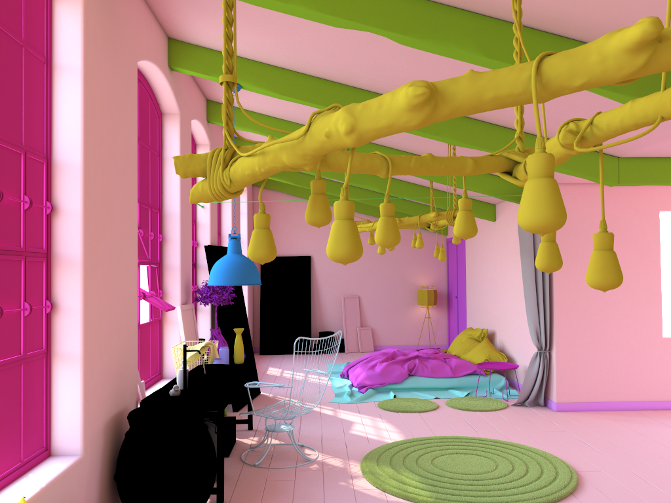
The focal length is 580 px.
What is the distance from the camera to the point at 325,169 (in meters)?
2.21

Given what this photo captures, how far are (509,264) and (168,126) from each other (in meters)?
5.63

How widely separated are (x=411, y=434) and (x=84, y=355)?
3.98 metres

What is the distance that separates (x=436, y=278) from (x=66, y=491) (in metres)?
10.9

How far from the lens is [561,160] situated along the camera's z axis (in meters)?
1.87

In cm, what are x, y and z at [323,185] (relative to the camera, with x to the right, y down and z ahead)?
(-4, -27, 213)

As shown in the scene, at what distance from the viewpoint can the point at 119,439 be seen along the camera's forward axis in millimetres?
4185

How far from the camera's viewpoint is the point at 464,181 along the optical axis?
2.49 metres

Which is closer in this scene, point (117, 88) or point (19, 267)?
point (19, 267)

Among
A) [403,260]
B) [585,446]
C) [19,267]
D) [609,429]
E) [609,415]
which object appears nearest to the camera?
[19,267]

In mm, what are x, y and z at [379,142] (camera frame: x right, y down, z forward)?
(575, -1527, 7664)

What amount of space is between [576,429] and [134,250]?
5158 mm

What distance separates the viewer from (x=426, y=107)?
1.33m

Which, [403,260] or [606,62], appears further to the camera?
[403,260]

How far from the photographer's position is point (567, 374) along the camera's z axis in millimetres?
7453

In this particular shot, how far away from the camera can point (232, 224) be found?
32.9 ft

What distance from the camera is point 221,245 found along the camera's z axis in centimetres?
999

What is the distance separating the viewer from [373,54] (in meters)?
4.84

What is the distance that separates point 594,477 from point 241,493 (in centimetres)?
305

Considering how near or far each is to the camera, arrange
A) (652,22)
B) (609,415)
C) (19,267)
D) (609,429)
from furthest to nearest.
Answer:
(609,415) → (609,429) → (19,267) → (652,22)

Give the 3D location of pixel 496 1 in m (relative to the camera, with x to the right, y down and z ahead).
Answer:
(0.98, -1.57, 3.55)

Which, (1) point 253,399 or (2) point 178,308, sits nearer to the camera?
(2) point 178,308

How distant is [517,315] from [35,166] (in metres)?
7.21
